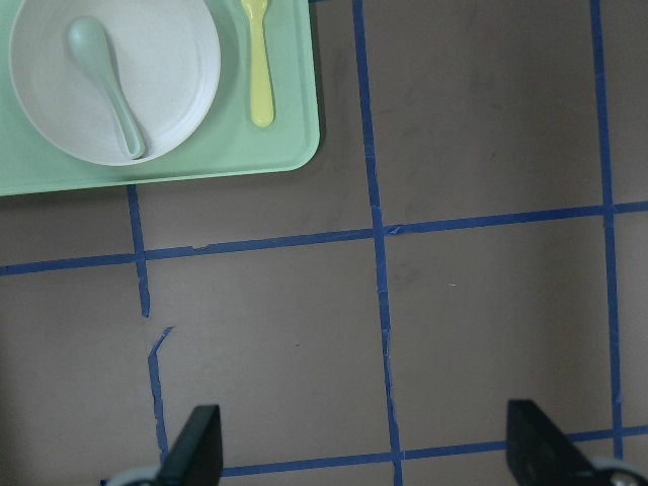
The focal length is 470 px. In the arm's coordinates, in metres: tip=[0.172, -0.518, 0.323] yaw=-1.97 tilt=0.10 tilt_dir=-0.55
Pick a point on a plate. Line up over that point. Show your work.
Plate: pixel (165, 46)
Going straight down, the gripper lands at: (336, 297)
Gap right in the picture ≈ -0.163 m
Gap up in the picture ≈ 0.256 m
Picture right, in the arm's axes = (cos(yaw), sin(yaw)) = (cos(-1.97), sin(-1.97)) = (-0.389, -0.921)
Picture up, in the arm's axes = (-sin(yaw), cos(yaw)) = (0.921, -0.389)
Move = gap right × picture right + gap up × picture up = -0.163 × (-0.389, -0.921) + 0.256 × (0.921, -0.389) = (0.299, 0.051) m
New position = tip + move = (0.172, -0.518) + (0.299, 0.051) = (0.471, -0.467) m
Length of the move = √(0.299² + 0.051²) = 0.303 m
Lined up before the move (within 0.02 m)? 0.303 ≥ 0.02, so no
